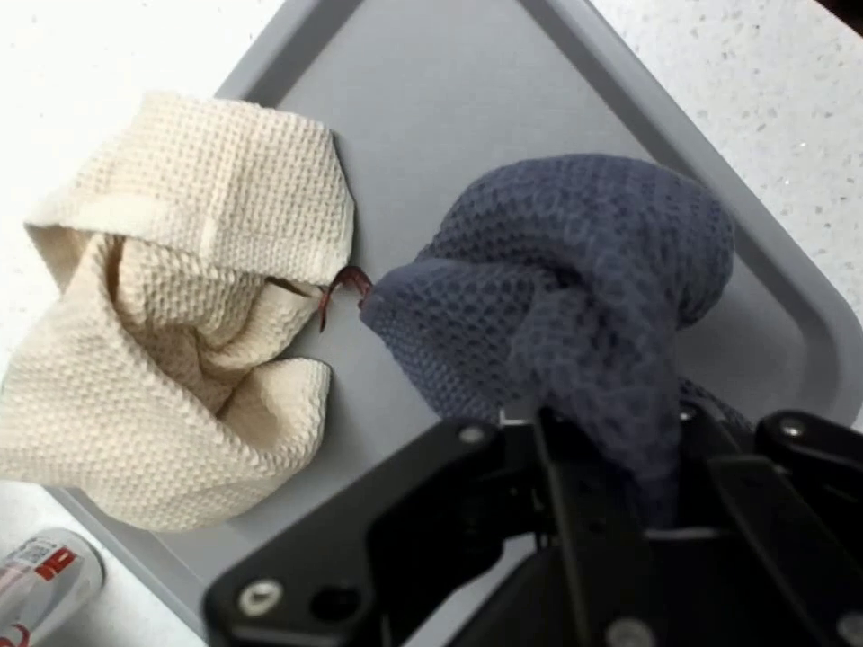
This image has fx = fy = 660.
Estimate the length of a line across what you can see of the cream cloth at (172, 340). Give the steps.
Actual size ~ 21.0 cm
Opposite edges: (133, 525), (223, 100)
Size in the image = sqrt((223 - 133)**2 + (525 - 100)**2) = 434 px
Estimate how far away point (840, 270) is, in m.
0.284
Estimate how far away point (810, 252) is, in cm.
28.4
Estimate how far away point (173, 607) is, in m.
0.417
